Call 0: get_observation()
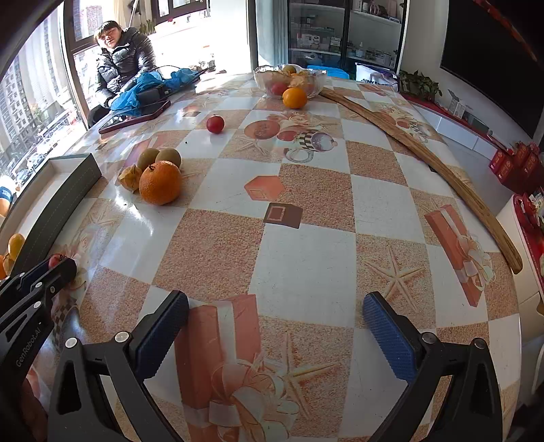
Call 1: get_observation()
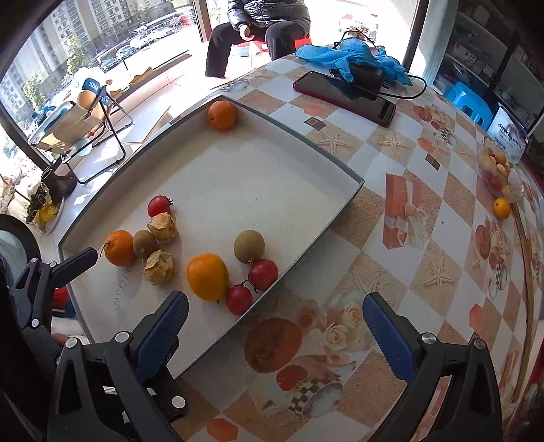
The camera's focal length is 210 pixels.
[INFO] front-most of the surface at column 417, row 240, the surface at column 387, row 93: the surface at column 417, row 240
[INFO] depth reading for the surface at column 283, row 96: 26.9cm
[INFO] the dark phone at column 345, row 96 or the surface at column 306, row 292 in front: the surface at column 306, row 292
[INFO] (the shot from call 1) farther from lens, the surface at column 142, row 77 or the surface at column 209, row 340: the surface at column 142, row 77
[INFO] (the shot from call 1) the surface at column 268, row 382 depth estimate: 14.3cm
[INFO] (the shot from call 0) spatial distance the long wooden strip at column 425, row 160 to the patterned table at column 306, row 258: 19.8cm
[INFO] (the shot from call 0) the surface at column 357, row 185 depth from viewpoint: 16.9cm
